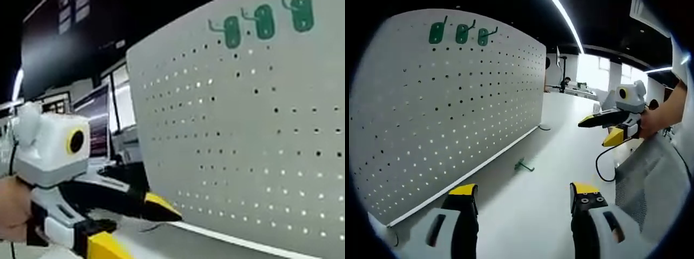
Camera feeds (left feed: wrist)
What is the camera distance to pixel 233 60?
0.362 m

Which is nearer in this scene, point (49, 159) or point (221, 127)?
point (49, 159)

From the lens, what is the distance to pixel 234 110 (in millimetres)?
374

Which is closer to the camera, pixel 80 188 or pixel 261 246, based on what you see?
pixel 80 188

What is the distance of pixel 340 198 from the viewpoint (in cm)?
26.6

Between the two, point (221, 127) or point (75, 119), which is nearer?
point (75, 119)

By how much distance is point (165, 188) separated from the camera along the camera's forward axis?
22.04 inches

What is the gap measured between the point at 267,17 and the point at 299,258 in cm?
31.8

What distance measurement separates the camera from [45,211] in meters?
0.236

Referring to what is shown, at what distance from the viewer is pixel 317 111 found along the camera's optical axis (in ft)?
0.905

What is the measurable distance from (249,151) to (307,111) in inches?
4.06

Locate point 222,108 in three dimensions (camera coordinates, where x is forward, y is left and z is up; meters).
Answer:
(0.391, -0.068, 0.029)

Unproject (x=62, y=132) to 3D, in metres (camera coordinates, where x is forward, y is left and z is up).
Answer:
(0.266, 0.110, 0.002)

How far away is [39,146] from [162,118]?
0.935 feet

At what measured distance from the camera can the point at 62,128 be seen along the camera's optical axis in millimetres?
266

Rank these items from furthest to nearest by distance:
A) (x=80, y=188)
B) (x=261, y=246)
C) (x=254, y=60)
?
(x=261, y=246), (x=254, y=60), (x=80, y=188)

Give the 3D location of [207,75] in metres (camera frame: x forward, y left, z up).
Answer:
(0.405, -0.047, 0.078)

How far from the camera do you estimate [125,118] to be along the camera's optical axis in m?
5.378

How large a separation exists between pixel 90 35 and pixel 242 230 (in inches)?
27.10

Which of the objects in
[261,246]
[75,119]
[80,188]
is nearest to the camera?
[75,119]

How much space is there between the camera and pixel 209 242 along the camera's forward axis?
449 mm

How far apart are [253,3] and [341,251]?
33.1 cm

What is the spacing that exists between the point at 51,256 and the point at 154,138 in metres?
0.354
